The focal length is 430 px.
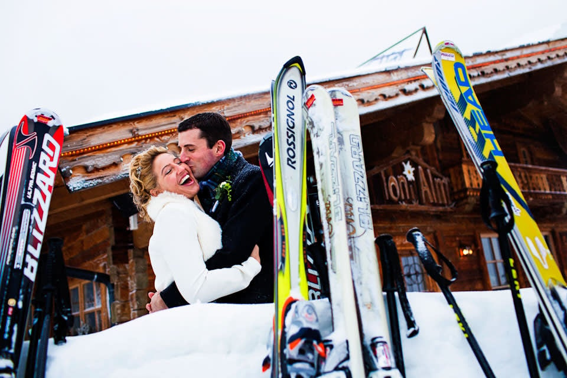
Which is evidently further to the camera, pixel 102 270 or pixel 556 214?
pixel 556 214

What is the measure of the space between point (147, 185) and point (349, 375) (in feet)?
3.92

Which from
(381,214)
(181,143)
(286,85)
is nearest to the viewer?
(286,85)

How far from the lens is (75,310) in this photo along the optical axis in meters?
5.73

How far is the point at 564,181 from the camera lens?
8648mm

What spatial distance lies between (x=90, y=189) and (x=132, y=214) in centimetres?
105

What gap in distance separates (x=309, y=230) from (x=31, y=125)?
3.61 ft

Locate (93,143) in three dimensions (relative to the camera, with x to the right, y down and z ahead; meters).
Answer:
(-1.19, -0.28, 2.68)

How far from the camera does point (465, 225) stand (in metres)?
7.86

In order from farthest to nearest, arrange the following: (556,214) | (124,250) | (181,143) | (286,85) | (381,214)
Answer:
(556,214) > (381,214) > (124,250) > (181,143) > (286,85)

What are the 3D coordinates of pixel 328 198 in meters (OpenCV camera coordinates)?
(0.14, 0.03, 1.29)

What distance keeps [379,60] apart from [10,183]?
8420 millimetres

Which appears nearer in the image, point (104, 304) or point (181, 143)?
point (181, 143)

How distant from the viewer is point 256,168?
193cm

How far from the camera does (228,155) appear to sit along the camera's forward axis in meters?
1.97

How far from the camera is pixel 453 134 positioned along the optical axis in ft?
28.3

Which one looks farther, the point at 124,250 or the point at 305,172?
the point at 124,250

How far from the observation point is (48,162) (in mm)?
1521

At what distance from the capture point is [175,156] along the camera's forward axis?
1.95 m

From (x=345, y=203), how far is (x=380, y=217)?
16.9ft

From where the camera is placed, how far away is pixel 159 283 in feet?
5.67

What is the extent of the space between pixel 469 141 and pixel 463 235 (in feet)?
22.2

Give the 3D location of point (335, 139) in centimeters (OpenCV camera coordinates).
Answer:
(16, -16, 134)
